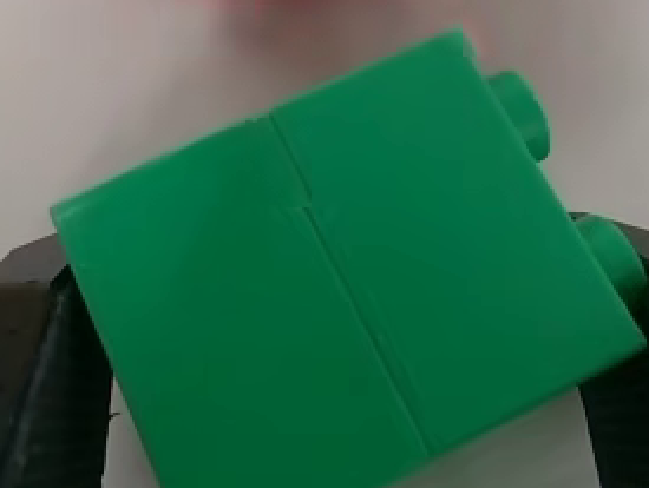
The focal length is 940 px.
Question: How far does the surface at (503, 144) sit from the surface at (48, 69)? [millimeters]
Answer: 64 mm

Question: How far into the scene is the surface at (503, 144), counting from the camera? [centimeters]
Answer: 8.3 cm

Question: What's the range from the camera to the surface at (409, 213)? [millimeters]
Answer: 82 mm

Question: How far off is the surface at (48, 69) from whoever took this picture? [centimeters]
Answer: 11.9 cm

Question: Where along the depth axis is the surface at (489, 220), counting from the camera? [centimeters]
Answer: 8.1 cm

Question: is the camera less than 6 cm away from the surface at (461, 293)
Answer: no

